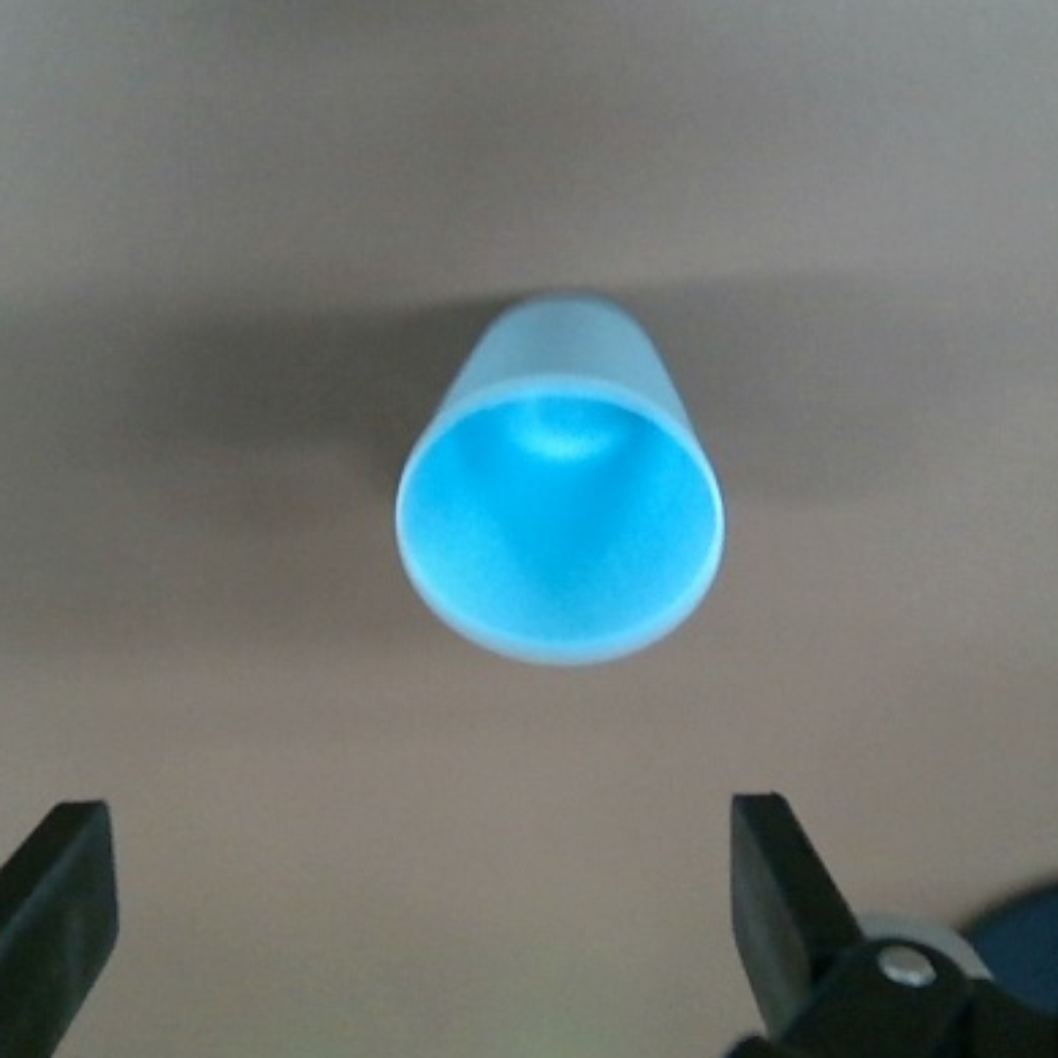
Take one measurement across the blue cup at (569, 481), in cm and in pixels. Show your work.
Real span ≈ 7.6 cm
Endpoints: (406, 563), (687, 423)
Span in the image = √((687 − 406)² + (563 − 423)²) = 314 px
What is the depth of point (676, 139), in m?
0.282
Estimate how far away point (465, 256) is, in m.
0.303
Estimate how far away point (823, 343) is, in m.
0.306
